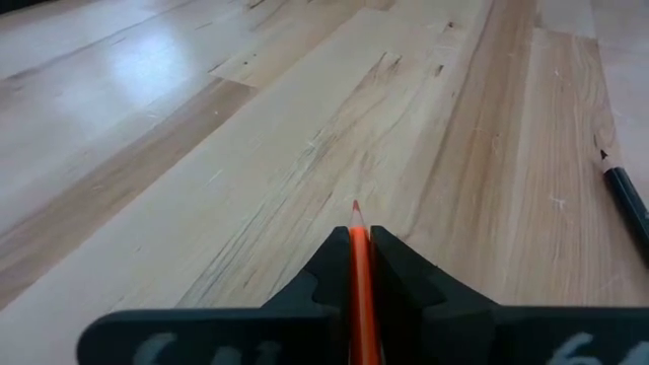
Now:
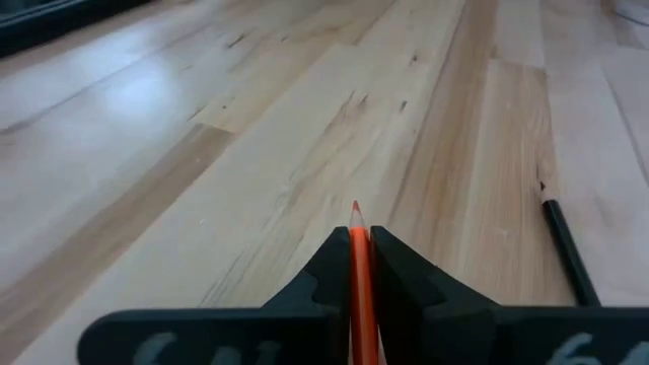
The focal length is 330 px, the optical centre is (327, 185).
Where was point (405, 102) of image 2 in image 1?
[441, 66]
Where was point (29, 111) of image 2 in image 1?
[40, 59]
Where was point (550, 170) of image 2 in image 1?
[609, 139]
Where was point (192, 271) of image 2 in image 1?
[206, 223]
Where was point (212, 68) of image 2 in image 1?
[233, 26]
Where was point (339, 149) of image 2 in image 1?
[370, 108]
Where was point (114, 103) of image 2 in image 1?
[128, 55]
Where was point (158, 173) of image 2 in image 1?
[172, 124]
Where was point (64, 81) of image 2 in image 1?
[77, 33]
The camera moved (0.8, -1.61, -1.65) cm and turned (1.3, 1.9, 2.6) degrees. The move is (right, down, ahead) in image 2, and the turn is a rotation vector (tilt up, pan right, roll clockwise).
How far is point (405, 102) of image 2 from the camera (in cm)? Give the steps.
Match in image 1: (441, 66)
Lens distortion: small
Corrected for the turn = (441, 66) rotated by (-1.3, -1.9, -2.6) degrees = (423, 71)
Disparity in y = 71 - 102 = -31 px
Pixels from centre = 71 - 185 = -114 px
Depth = (focal length * move down - pixels from centre * move ahead) / disparity = (330 * (-1.61) - (-114) * (-1.65)) / (-31) = (-531.3 - 188.1) / (-31) = -719.4 / (-31) = 23.2 cm
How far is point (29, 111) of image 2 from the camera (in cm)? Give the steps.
Match in image 1: (40, 59)
Lens distortion: small
Corrected for the turn = (40, 59) rotated by (-1.3, -1.9, -2.6) degrees = (17, 77)
Disparity in y = 77 - 111 = -34 px
Pixels from centre = 77 - 185 = -108 px
Depth = (focal length * move down - pixels from centre * move ahead) / disparity = (330 * (-1.61) - (-108) * (-1.65)) / (-34) = (-531.3 - 178.2) / (-34) = -709.5 / (-34) = 20.9 cm
